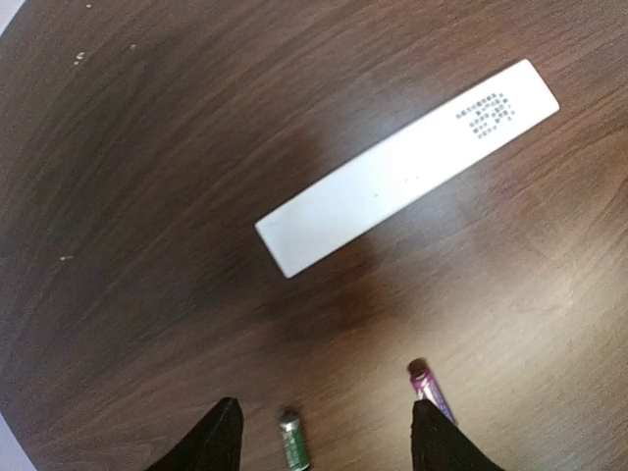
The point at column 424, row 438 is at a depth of 0.078 m.
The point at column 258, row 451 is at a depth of 0.161 m.
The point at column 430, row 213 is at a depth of 0.137 m.
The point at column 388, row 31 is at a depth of 0.132 m.
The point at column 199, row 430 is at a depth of 0.072 m.
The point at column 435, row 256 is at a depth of 0.138 m.
